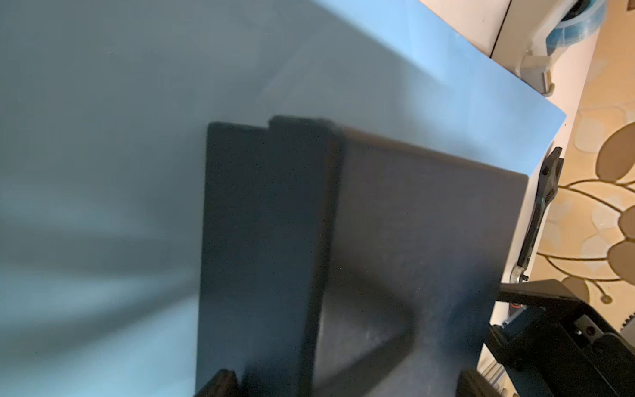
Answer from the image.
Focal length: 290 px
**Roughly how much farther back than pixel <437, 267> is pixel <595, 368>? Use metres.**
About 0.04 m

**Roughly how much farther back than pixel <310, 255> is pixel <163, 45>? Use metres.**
About 0.03 m

